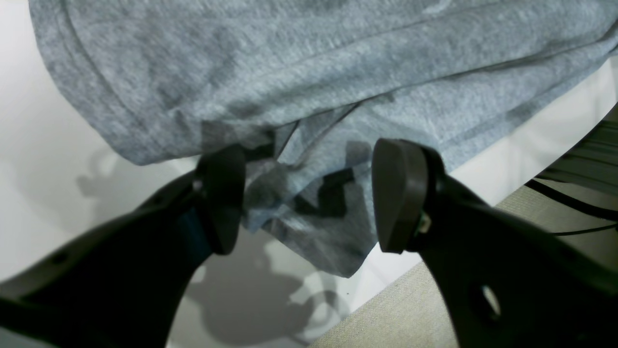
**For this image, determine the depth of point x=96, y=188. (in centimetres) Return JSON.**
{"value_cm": 17.5}

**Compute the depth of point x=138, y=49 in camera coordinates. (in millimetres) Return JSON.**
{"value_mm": 145}

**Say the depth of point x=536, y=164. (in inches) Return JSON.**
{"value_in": 9.3}

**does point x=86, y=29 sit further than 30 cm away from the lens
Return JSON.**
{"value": false}

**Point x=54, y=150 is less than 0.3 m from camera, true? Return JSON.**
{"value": true}

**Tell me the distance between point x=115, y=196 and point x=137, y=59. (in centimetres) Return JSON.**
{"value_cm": 9.4}

